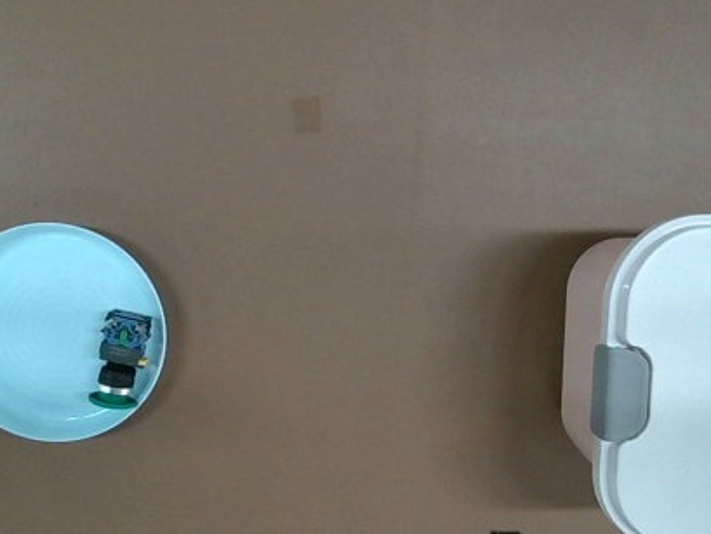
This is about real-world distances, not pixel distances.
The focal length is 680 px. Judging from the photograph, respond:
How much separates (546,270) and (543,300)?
0.026 metres

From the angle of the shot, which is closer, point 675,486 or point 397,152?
point 675,486

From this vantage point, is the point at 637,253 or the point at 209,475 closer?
the point at 637,253

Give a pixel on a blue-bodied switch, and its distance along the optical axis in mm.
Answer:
(126, 353), 540 mm

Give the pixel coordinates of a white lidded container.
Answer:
[697, 465]

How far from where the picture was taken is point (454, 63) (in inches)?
22.37

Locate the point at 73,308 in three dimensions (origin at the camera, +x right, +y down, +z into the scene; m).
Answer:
(-0.238, 0.035, 0.560)

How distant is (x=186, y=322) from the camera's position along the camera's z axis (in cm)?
57.2

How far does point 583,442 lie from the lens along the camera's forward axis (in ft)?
1.733

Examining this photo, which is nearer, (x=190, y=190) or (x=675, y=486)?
(x=675, y=486)

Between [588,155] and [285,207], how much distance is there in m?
0.262

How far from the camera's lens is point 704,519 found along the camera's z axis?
0.466m

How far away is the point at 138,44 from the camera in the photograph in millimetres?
545

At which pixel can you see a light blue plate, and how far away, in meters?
(11, 334), 0.557 meters

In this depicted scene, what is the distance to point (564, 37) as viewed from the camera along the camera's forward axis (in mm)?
574

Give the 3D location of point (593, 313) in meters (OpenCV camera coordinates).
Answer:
(0.171, 0.034, 0.488)

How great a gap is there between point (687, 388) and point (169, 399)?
1.330ft

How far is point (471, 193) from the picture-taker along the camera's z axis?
0.580m

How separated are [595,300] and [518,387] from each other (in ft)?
0.477

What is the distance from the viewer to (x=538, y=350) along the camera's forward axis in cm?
60.0
